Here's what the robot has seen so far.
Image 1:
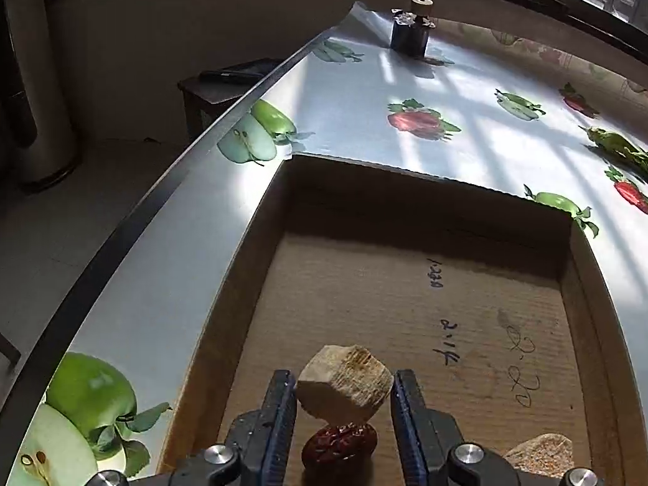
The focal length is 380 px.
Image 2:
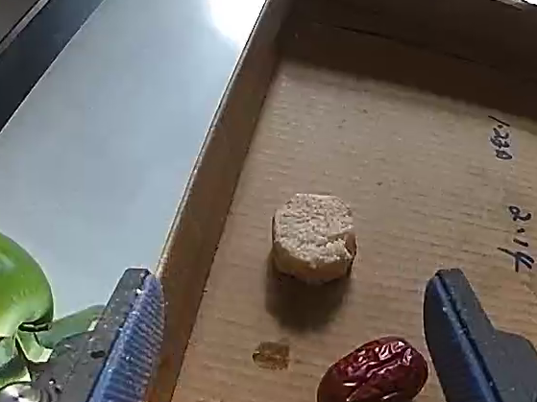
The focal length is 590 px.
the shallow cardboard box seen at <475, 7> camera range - 24.3 cm
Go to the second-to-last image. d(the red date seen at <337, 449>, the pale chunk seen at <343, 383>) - 4.7 cm
